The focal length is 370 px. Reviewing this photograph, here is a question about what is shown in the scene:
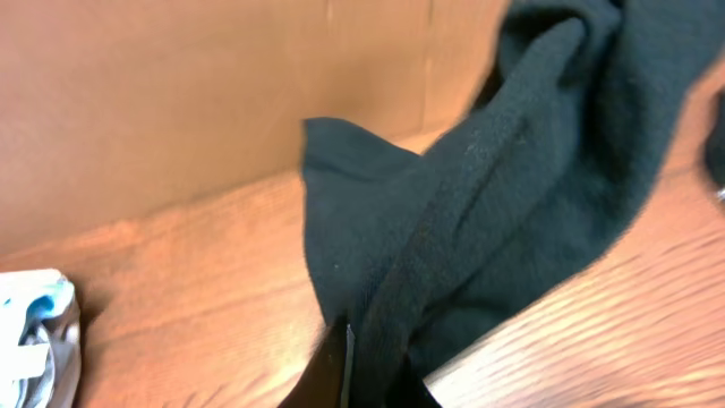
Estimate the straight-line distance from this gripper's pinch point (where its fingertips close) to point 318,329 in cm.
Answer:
35.4

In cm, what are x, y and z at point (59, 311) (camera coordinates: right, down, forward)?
(-32.6, 11.4, 39.0)

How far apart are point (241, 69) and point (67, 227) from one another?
14.12 inches

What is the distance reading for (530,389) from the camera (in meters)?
0.379

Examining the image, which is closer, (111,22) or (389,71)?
(111,22)

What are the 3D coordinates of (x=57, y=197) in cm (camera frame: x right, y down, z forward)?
(-36.6, -0.9, 43.5)

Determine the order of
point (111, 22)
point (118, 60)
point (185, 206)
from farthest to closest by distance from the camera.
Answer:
1. point (185, 206)
2. point (118, 60)
3. point (111, 22)

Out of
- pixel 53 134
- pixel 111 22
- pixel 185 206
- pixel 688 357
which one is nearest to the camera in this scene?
pixel 111 22

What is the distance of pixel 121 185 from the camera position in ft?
1.470

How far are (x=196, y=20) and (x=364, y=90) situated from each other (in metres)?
0.190

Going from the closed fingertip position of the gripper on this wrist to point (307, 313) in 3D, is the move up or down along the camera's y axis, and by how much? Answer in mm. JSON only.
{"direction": "down", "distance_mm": 95}

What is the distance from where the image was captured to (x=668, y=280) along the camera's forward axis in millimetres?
414

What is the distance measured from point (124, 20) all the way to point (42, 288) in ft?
0.945

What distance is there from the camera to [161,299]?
461 millimetres

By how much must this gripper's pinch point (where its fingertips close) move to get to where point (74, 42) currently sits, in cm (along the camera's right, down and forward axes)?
(-22.3, -15.9, 18.6)

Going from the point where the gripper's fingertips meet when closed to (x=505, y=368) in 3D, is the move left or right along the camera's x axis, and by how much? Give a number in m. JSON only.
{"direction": "right", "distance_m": 0.152}

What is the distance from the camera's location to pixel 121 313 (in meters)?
0.458

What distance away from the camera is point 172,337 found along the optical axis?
43.8 centimetres

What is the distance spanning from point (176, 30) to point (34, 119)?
164 millimetres

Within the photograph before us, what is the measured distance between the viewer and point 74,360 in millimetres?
413

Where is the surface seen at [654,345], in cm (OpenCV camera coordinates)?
(30.8, 14.9, 38.7)

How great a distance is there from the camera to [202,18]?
11.61 inches

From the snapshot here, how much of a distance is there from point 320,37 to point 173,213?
1.087ft

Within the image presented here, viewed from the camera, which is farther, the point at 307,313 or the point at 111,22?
the point at 307,313

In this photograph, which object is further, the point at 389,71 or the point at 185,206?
the point at 185,206

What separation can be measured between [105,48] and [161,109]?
0.077 m

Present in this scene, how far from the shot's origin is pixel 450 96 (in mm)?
487
